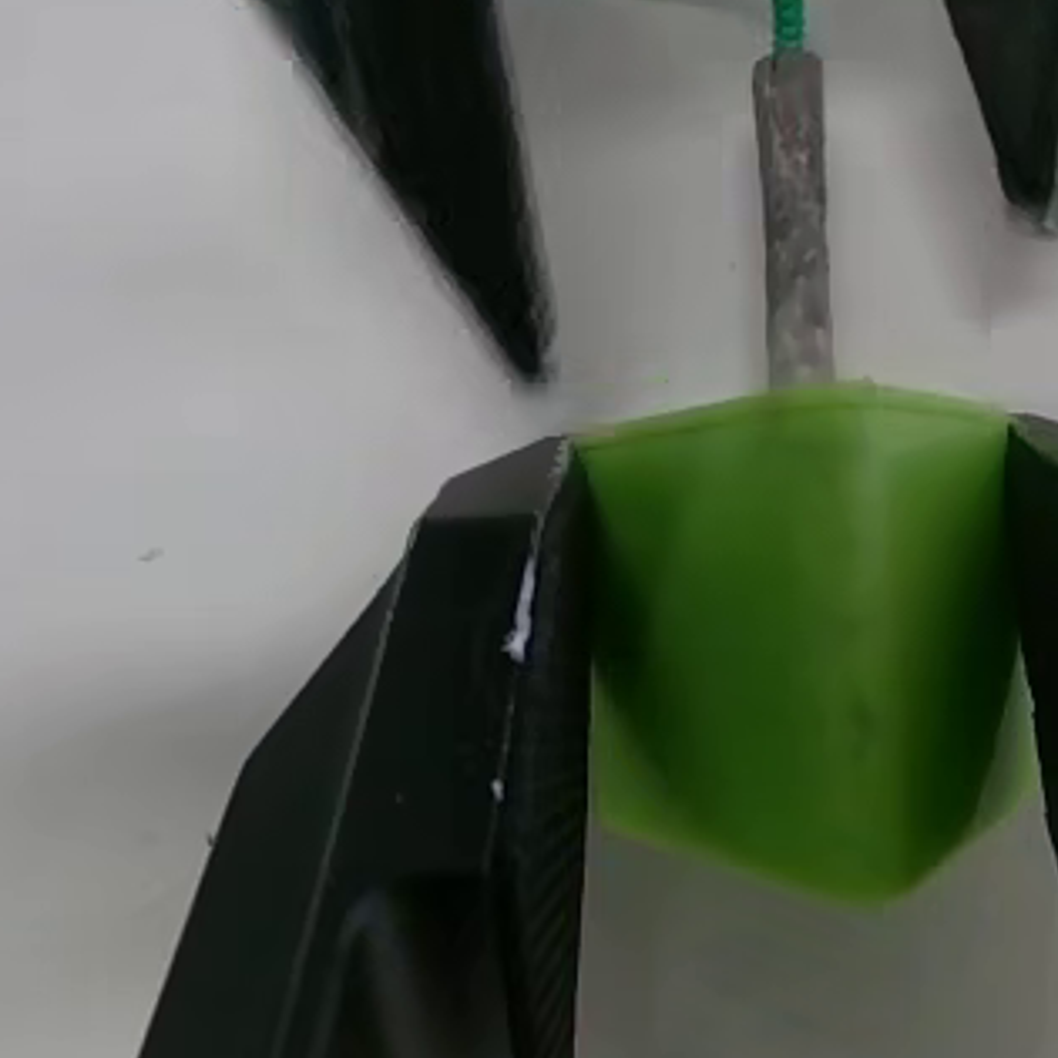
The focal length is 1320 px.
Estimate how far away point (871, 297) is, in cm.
10.7
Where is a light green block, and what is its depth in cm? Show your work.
Location: (804, 636)
Edge pixels: (788, 391), (822, 894)
Apparent size = sqrt((822 - 788)^2 + (894 - 391)^2) = 504 px
Real size ≈ 3.1 cm
Depth = focal length * real size / apparent size = 1320 * 3.1 / 504 = 8.1 cm
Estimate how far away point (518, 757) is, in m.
0.065
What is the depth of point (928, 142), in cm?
11.1
